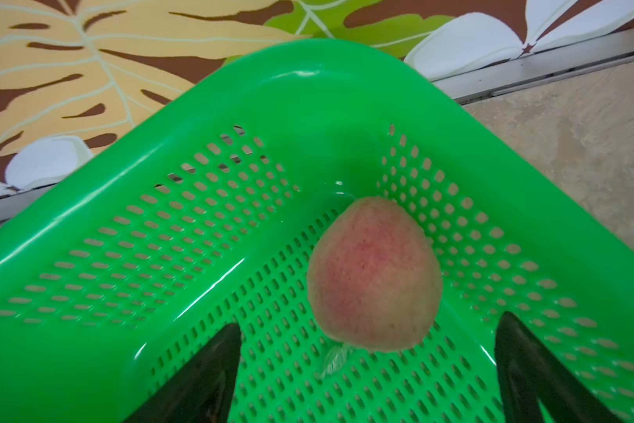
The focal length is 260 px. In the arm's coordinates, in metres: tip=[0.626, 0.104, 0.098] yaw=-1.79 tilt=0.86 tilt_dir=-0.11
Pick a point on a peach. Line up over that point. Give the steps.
Peach: at (374, 279)
Where the gripper would land: (354, 334)
Error right in the picture ≈ 0.009 m
Error up in the picture ≈ 0.019 m
Picture right, in the arm's axes = (cos(yaw), sin(yaw)) = (cos(-1.79), sin(-1.79)) = (-0.217, -0.976)
Picture up, in the arm's axes = (-sin(yaw), cos(yaw)) = (0.976, -0.217)
Move = error right · picture right + error up · picture up = 0.009 · (-0.217, -0.976) + 0.019 · (0.976, -0.217) = (0.017, -0.013) m
New position = tip + move = (0.626, 0.104) + (0.017, -0.013) = (0.643, 0.091) m
Length of the move = √(0.017² + (-0.013)²) = 0.021 m
Lined up before moving (within 0.02 m)? 0.021 ≥ 0.02, so no
